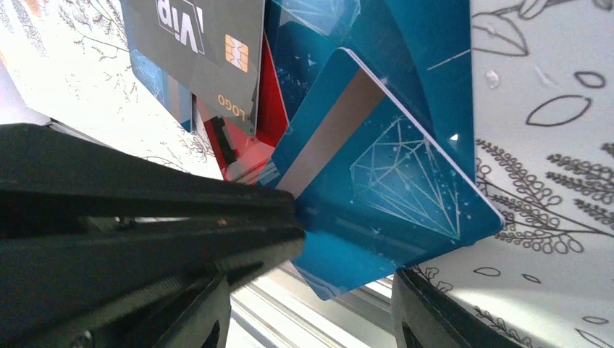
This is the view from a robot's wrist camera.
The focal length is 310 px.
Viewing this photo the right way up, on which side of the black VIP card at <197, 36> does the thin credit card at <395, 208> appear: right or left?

right

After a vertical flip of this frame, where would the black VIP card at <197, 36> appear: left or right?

left

